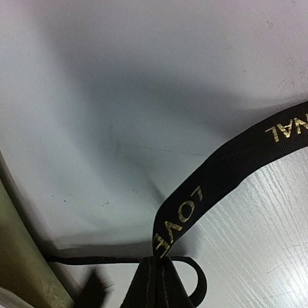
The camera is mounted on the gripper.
Is the gold-lettered ribbon at pixel (236,160) less than 0.2 m away from where the picture was taken? (yes/no) Yes
i need the depth for the point at (186,67) Estimated at 0.109 m.
Measure the gold-lettered ribbon at pixel (236,160) to the point at (240,198), straight line. They're about 0.029 m apart.
What depth does the camera see the point at (54,16) at? It's about 0.116 m away.
So how far away from us is the point at (307,17) in this picture? About 0.080 m.
Say the depth of the point at (240,198). Estimated at 0.127 m.
